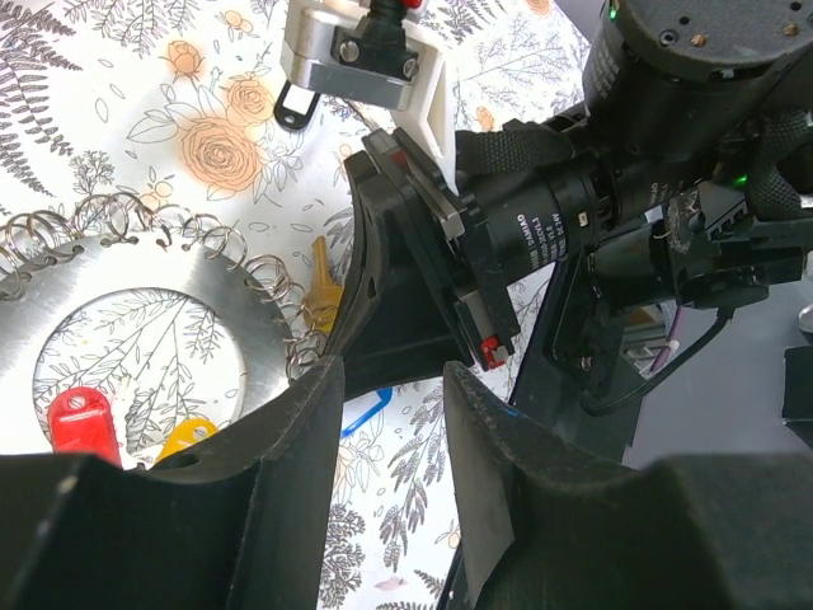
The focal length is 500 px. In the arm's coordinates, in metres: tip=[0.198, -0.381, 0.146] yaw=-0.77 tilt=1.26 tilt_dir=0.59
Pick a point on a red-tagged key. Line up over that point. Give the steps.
Red-tagged key: pixel (80, 418)
Going straight down, the gripper lands at: (259, 410)
Offset right in the picture ≈ -0.076 m
Offset up in the picture ≈ -0.009 m
Picture right, in the arm's axes = (cos(yaw), sin(yaw)) = (cos(-0.77), sin(-0.77)) = (0.718, -0.696)
Picture up, in the arm's axes = (-sin(yaw), cos(yaw)) = (0.696, 0.718)
Move = offset right × picture right + offset up × picture up = -0.076 × (0.718, -0.696) + (-0.009) × (0.696, 0.718) = (-0.061, 0.046) m
Target = tip + move = (0.198, -0.381) + (-0.061, 0.046) = (0.137, -0.335) m
Length of the move = √((-0.061)² + 0.046²) = 0.076 m
Lined up already (within 0.02 m)? 0.076 ≥ 0.02, so no
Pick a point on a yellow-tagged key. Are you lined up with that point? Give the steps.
Yellow-tagged key: pixel (323, 299)
Going straight down, the gripper lands at: (259, 410)
Offset right in the picture ≈ 0.029 m
Offset up in the picture ≈ 0.063 m
Picture right, in the arm's axes = (cos(yaw), sin(yaw)) = (cos(-0.77), sin(-0.77)) = (0.718, -0.696)
Picture up, in the arm's axes = (-sin(yaw), cos(yaw)) = (0.696, 0.718)
Move = offset right × picture right + offset up × picture up = 0.029 × (0.718, -0.696) + 0.063 × (0.696, 0.718) = (0.065, 0.025) m
Target = tip + move = (0.198, -0.381) + (0.065, 0.025) = (0.263, -0.356) m
Length of the move = √(0.065² + 0.025²) = 0.070 m
Lined up (within 0.02 m)? 0.070 ≥ 0.02, so no
